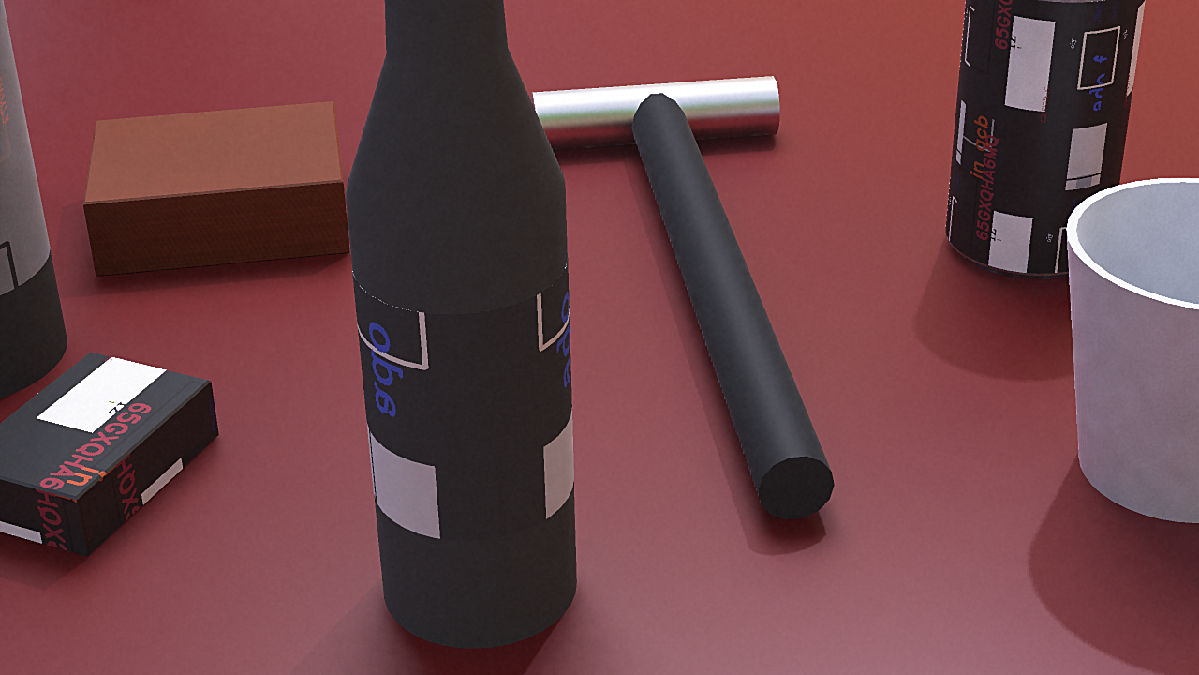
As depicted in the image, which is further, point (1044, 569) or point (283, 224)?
point (283, 224)

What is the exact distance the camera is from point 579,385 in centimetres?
68.3

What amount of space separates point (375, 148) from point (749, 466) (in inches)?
7.32

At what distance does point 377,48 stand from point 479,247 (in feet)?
1.617

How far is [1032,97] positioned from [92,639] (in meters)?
0.387

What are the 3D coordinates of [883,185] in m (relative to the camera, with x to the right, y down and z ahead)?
(0.124, -0.066, 0.818)

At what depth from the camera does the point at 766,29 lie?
0.974 metres

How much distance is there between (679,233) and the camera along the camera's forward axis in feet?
2.427

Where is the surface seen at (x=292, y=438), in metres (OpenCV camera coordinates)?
(-0.107, 0.035, 0.657)

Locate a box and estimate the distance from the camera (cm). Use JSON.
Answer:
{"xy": [98, 449], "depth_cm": 61.1}

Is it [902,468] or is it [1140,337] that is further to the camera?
[902,468]

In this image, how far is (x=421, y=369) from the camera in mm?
511

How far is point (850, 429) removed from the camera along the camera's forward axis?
656mm

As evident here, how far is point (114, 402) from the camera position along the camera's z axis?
635 millimetres

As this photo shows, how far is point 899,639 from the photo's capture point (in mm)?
560

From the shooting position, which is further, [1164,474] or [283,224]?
[283,224]

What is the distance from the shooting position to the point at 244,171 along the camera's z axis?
76.3 cm

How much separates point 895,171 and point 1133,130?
0.120 m
